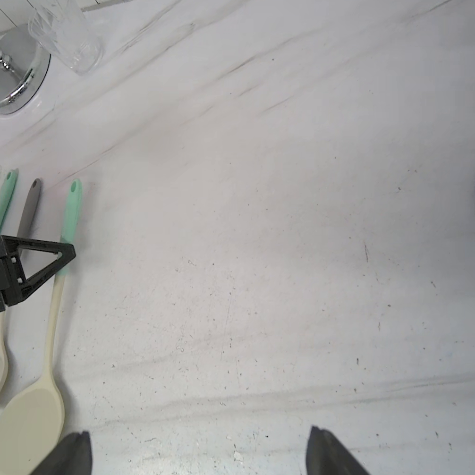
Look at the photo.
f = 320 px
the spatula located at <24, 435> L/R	Left
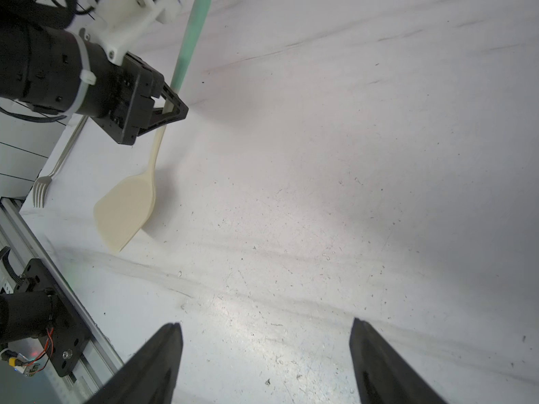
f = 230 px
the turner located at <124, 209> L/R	Left
